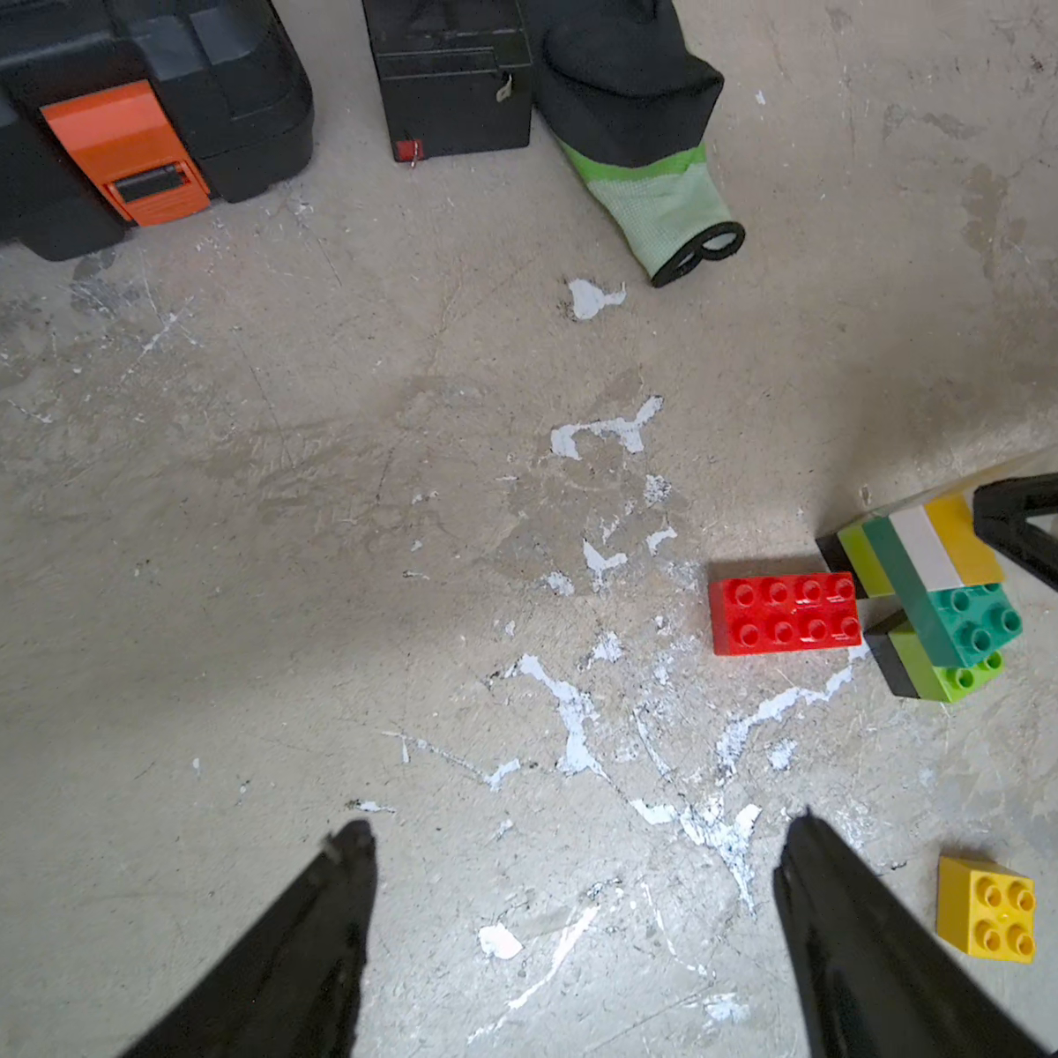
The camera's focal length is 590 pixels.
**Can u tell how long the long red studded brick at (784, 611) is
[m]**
0.068 m

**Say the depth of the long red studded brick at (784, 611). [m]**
0.265 m

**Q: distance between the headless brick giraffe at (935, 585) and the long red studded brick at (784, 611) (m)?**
0.063 m

